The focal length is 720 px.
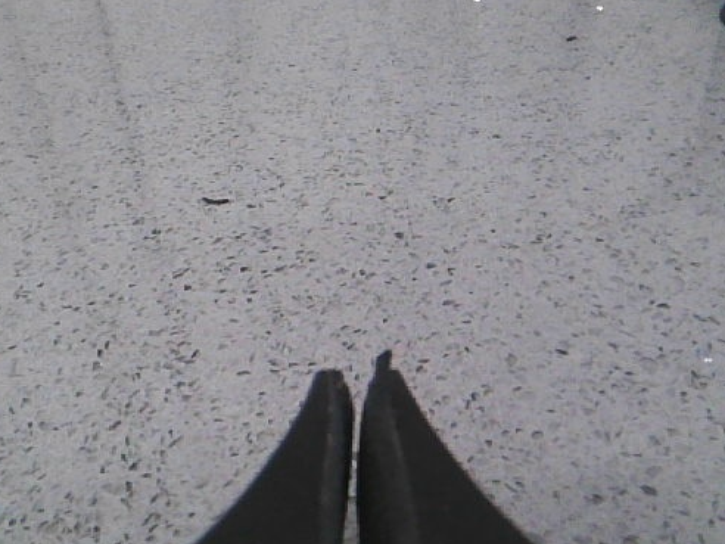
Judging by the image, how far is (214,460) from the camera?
6.39 inches

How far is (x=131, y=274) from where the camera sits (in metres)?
0.214

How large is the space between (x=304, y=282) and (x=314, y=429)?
11.7cm

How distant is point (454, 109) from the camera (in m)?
0.284

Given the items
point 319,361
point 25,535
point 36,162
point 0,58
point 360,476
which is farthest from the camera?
point 0,58

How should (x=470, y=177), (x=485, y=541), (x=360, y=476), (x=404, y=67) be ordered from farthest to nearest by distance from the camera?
(x=404, y=67), (x=470, y=177), (x=360, y=476), (x=485, y=541)

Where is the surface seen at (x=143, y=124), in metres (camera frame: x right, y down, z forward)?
(-0.090, -0.061, 0.293)

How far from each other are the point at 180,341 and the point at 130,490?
43 millimetres

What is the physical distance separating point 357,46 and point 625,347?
220 mm

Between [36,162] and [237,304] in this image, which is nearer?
[237,304]

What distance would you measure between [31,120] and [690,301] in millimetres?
262

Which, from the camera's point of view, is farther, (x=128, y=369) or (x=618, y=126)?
(x=618, y=126)

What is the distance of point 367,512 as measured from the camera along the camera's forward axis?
99 millimetres

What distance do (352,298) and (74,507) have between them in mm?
83

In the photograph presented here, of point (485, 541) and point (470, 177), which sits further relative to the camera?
point (470, 177)

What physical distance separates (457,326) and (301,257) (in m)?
0.054

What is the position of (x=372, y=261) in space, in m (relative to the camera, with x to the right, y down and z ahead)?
(0.003, -0.003, 0.212)

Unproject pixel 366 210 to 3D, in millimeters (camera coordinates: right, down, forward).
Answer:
(1, -20, 233)

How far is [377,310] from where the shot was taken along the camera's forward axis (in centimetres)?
19.6

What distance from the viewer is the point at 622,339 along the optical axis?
0.182 meters

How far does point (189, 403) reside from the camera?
175 millimetres

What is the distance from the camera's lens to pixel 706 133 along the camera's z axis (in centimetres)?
25.5

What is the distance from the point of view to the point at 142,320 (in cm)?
19.8
